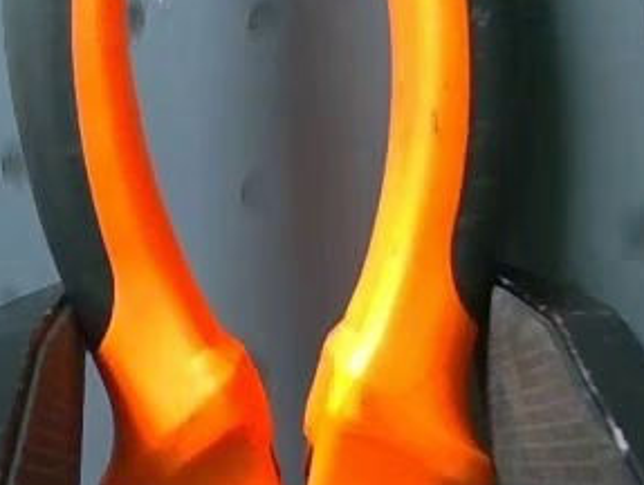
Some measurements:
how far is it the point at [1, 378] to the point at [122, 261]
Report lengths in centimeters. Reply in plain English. They're about 1.7 cm apart.
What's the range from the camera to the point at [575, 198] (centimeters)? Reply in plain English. Maybe 10.6 cm.
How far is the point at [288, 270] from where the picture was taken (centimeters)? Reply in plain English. Its depth is about 12.4 cm.
